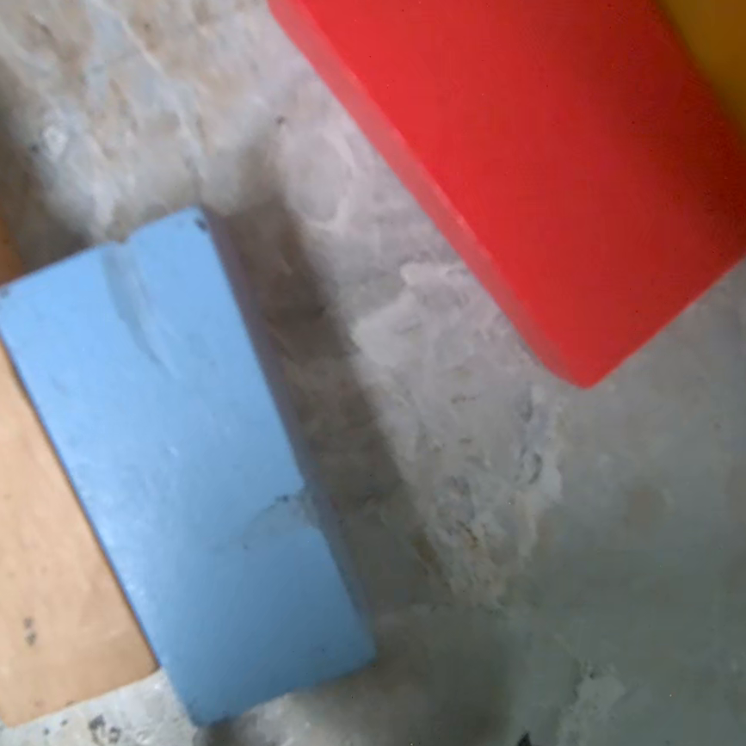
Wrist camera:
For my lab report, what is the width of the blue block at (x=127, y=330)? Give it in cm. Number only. 2.9
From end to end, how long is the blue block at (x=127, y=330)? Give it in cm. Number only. 5.9
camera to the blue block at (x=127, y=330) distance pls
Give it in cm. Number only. 6.9
